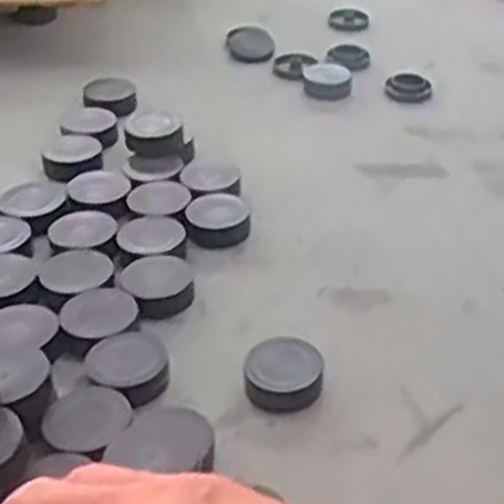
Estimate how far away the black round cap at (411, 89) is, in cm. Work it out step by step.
Endpoints: (384, 88), (432, 88)
Actual span ≈ 3.4 cm
Apparent span = 432 − 384 = 48 px
Focal length ≈ 870 px
Distance = focal length × actual span / apparent span = 870 × 3.4 / 48 = 61.6 cm
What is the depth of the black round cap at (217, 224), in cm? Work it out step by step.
Endpoints: (185, 220), (251, 220)
Actual span ≈ 3.5 cm
Apparent span = 251 − 185 = 66 px
Distance = focal length × actual span / apparent span = 870 × 3.5 / 66 = 46.1 cm
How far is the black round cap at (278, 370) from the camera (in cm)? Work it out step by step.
Endpoints: (242, 374), (324, 374)
Actual span ≈ 3.4 cm
Apparent span = 324 − 242 = 82 px
Distance = focal length × actual span / apparent span = 870 × 3.4 / 82 = 36.1 cm
